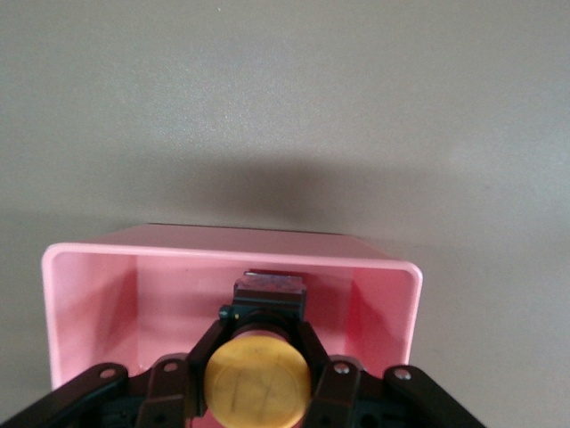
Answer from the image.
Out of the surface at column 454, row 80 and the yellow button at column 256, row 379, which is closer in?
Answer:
The yellow button at column 256, row 379
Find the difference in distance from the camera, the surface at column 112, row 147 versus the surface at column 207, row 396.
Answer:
0.064 m
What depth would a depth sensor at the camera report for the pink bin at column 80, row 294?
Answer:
0.143 m
